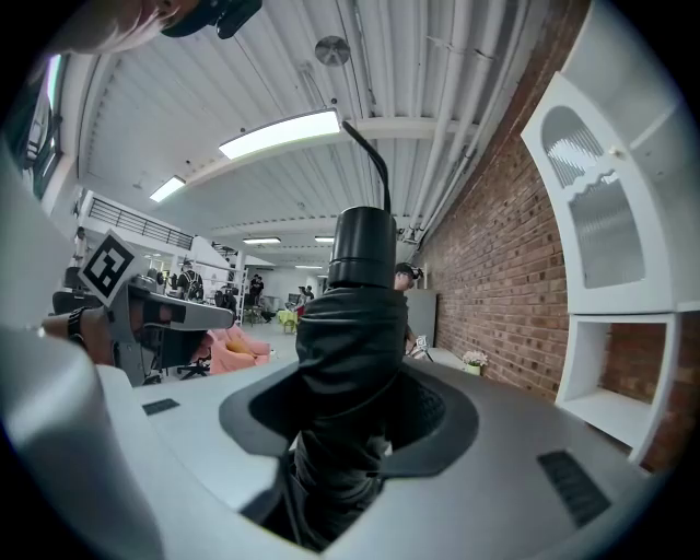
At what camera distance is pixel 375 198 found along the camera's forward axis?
2.483m

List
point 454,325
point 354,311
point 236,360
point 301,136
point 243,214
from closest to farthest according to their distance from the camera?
point 354,311, point 301,136, point 236,360, point 454,325, point 243,214

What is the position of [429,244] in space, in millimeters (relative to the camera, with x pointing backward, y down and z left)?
(-2819, -561, -1448)

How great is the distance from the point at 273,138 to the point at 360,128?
72.9cm

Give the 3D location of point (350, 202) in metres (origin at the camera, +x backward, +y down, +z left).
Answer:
(-2.680, -1.240, 0.001)

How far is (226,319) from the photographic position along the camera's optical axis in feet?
0.560

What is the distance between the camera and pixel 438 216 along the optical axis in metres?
2.126

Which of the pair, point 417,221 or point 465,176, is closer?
point 465,176

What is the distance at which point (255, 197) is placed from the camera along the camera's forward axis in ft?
8.318

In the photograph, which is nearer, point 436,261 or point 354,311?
point 354,311

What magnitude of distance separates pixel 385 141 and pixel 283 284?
16.226ft

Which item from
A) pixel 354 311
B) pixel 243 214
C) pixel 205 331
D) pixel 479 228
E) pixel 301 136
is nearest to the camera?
pixel 354 311

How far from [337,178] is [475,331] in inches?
94.79

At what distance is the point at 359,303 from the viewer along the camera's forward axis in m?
0.078

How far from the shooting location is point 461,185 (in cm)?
141.2

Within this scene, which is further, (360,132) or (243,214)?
(243,214)

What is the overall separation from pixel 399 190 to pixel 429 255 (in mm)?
1264

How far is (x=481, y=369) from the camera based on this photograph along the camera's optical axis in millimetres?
969

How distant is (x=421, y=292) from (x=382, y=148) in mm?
1885

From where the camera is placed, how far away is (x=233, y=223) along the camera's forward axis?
11.676 feet

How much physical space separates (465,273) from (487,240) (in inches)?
18.71

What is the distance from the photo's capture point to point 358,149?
154.7 cm

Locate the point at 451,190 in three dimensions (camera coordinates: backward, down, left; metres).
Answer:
(-1.474, -0.897, -1.072)
